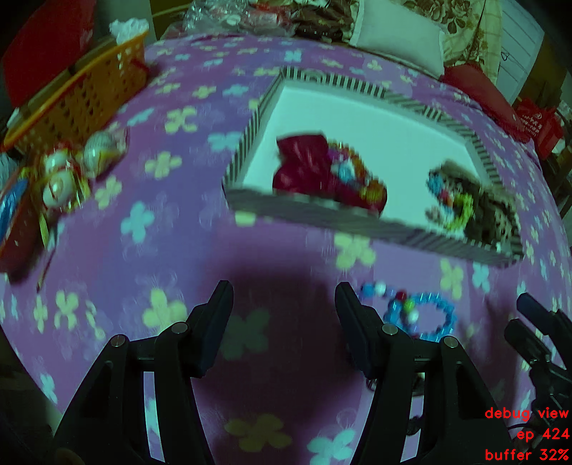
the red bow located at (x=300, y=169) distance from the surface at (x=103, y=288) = 20cm
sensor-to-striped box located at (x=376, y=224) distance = 15cm
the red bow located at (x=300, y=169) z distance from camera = 18cm
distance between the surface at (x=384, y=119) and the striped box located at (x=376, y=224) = 20cm
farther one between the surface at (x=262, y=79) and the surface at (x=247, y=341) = The surface at (x=262, y=79)
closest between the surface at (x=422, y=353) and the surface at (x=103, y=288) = The surface at (x=422, y=353)
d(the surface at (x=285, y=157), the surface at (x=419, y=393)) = 23cm
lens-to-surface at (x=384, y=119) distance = 26cm
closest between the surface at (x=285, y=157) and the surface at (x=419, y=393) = The surface at (x=419, y=393)
